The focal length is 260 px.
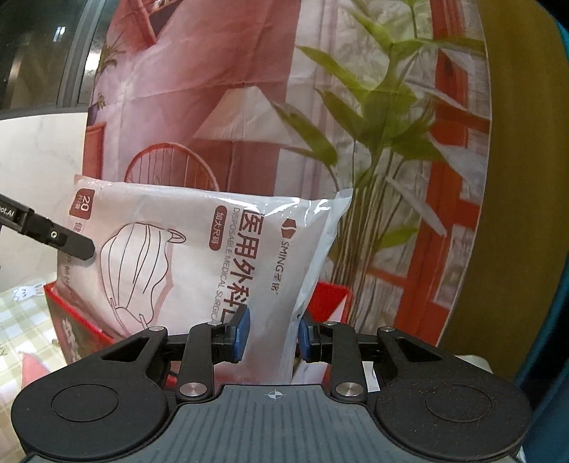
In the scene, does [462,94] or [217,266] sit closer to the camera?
[217,266]

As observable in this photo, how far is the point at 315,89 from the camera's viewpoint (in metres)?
0.43

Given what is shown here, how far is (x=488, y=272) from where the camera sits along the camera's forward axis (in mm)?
369

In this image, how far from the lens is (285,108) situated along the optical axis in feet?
1.52

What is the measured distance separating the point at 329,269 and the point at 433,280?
0.20 m

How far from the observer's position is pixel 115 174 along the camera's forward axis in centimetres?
73.0

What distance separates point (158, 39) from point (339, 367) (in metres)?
0.90

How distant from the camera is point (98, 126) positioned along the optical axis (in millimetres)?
731

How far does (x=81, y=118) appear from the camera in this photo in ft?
2.77

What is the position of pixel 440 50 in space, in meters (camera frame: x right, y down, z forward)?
(0.301, -0.357, 0.305)

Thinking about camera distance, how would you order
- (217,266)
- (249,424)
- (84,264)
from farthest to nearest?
(84,264), (217,266), (249,424)

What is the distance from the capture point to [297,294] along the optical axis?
0.12 m

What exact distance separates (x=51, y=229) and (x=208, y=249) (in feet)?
0.43

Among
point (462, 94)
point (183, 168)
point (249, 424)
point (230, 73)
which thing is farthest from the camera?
point (183, 168)

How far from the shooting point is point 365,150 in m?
0.42

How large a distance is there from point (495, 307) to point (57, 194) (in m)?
1.51

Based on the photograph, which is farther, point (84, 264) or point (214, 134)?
point (214, 134)

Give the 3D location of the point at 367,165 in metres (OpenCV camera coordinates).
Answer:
(0.163, -0.146, 0.427)

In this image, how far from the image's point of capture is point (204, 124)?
0.55m

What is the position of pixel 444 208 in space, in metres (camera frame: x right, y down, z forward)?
(0.291, -0.069, 0.383)

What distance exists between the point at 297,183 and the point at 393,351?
0.45 m

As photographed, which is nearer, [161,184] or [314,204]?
[314,204]

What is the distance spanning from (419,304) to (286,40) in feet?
1.91
